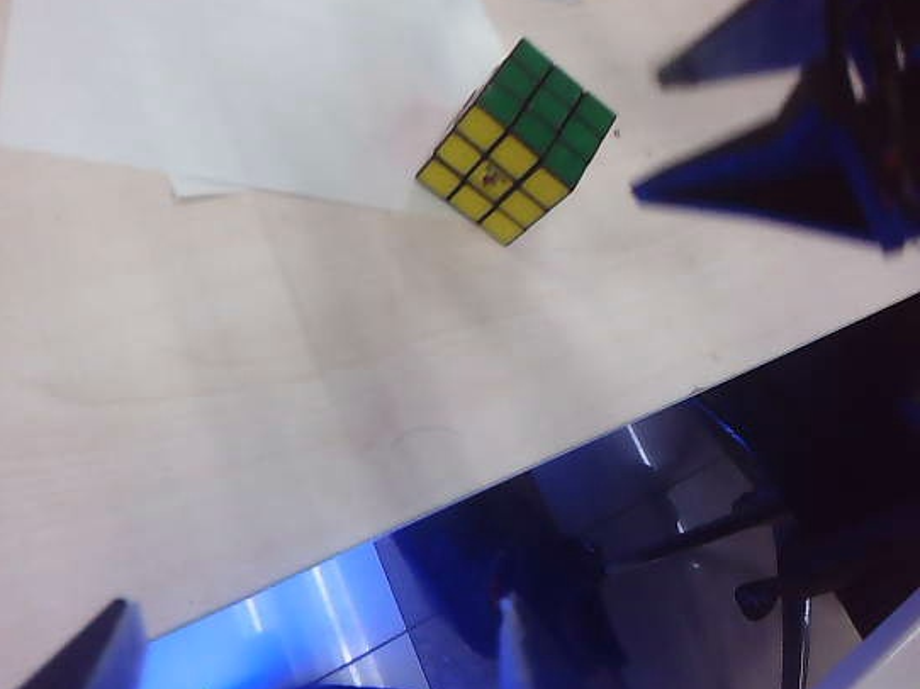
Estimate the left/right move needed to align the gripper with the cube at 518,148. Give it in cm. right 6.1
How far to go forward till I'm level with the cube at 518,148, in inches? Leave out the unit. 10.1
